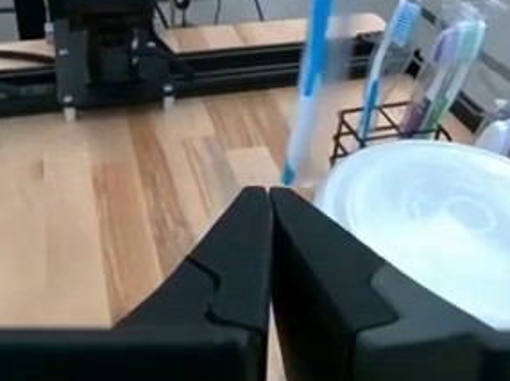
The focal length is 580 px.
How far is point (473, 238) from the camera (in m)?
0.191
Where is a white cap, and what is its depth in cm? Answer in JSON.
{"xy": [466, 217], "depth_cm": 19.9}
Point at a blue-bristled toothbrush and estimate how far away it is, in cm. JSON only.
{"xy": [394, 45], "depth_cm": 42.5}
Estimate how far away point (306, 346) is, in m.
0.077
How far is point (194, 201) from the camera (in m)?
0.519
